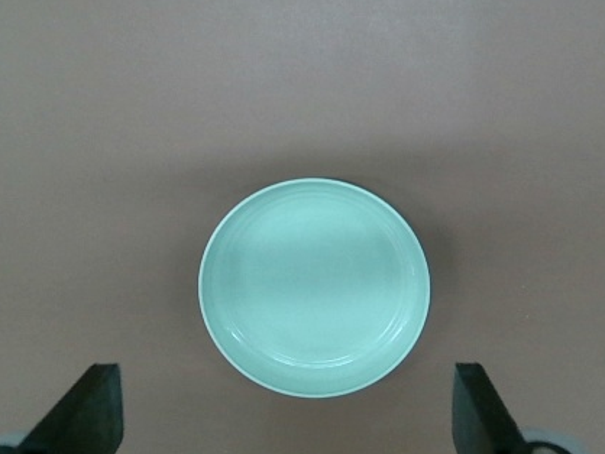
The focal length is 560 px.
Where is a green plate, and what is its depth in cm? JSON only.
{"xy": [314, 279], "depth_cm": 49.9}
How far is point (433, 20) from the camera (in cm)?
46.8
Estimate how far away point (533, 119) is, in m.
0.479
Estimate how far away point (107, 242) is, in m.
0.503
